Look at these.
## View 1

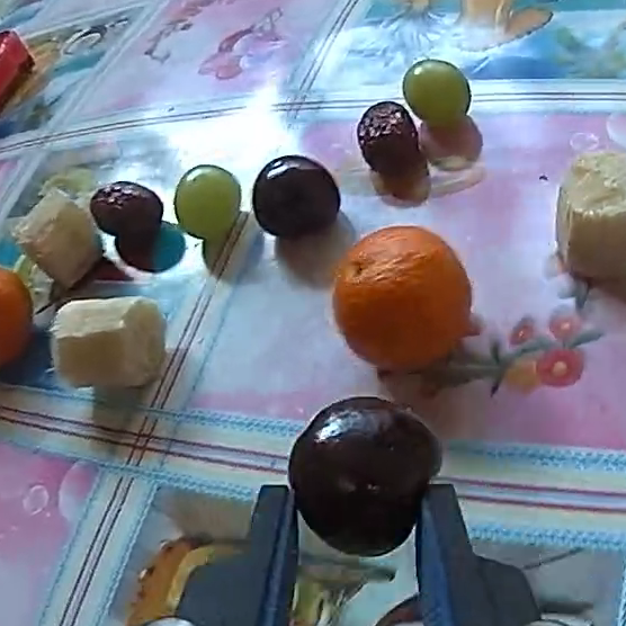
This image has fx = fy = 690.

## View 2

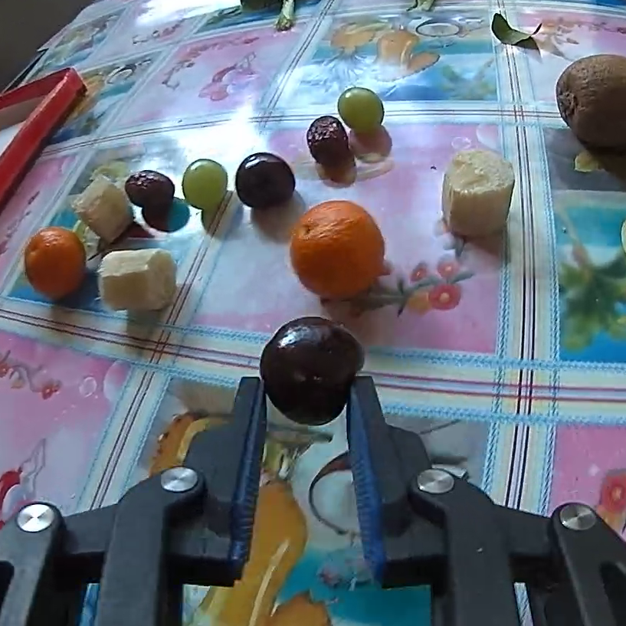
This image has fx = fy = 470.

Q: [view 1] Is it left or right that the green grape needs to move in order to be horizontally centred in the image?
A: Right.
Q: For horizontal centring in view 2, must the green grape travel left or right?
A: Right.
